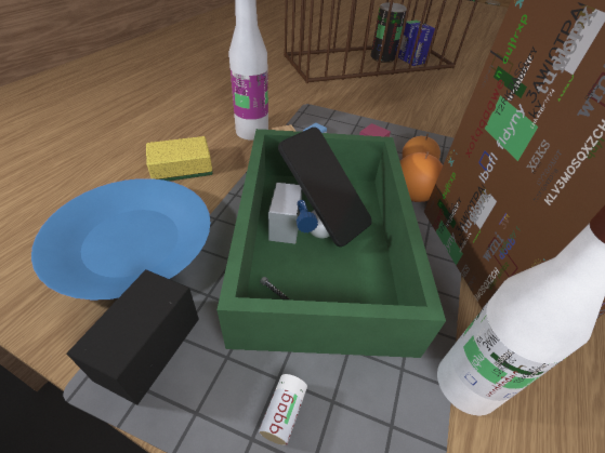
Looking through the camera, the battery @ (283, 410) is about 29.7cm away.
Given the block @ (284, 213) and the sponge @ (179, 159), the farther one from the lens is the sponge.
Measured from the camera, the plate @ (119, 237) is 44.9cm away.
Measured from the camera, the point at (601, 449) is 31.6cm away.
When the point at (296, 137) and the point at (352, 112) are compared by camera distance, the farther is the point at (352, 112).
